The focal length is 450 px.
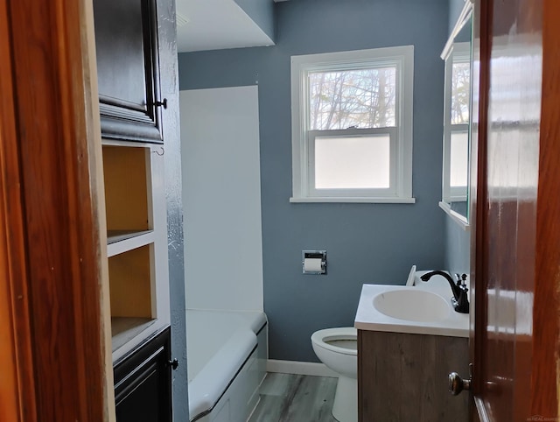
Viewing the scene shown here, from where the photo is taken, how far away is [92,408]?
62cm

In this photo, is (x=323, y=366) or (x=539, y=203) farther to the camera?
(x=323, y=366)

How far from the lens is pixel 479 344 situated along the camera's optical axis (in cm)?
100

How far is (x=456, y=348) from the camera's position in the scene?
5.66 feet

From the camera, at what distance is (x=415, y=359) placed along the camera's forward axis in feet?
5.83

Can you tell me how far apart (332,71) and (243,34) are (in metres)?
0.63

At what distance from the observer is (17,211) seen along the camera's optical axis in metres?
0.52

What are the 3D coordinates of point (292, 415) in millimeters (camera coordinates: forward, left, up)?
(2645, -75, -1207)

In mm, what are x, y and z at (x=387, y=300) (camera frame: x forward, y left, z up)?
(2191, -525, -439)

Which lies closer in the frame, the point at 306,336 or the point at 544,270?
the point at 544,270

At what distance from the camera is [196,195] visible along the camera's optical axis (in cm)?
320

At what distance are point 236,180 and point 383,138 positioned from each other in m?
1.03

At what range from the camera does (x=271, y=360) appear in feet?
10.4

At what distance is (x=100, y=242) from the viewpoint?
0.62 m

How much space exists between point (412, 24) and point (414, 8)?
9 centimetres

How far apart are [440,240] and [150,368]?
7.01 ft

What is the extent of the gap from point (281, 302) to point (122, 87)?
7.69 ft

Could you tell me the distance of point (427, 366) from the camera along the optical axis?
177 centimetres

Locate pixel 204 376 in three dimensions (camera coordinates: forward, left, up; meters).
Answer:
(2.28, 0.39, -0.84)

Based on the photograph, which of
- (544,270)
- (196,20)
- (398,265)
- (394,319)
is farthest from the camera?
(398,265)

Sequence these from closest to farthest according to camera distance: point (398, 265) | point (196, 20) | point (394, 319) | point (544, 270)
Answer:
point (544, 270) → point (394, 319) → point (196, 20) → point (398, 265)

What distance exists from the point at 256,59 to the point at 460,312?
6.64ft

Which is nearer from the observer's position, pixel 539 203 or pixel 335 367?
pixel 539 203
